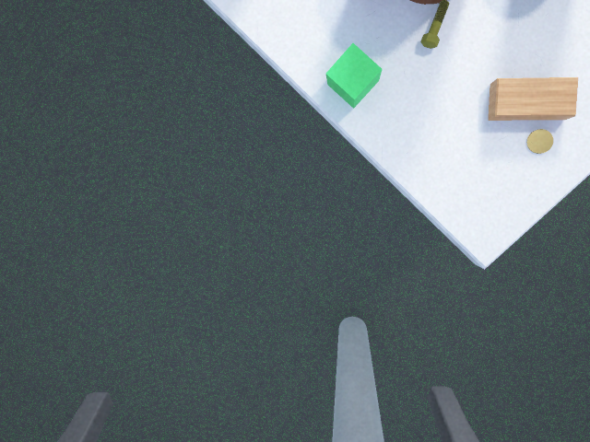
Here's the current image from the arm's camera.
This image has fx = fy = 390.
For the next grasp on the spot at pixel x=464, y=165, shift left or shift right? Right.
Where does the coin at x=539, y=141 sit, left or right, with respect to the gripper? Right.
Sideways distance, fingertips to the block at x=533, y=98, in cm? Right: 19.7 centimeters.
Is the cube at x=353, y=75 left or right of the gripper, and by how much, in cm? Right: 5.6 centimeters.
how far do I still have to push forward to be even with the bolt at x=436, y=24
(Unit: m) 0.269 meters.
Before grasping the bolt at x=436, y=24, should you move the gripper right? Yes.
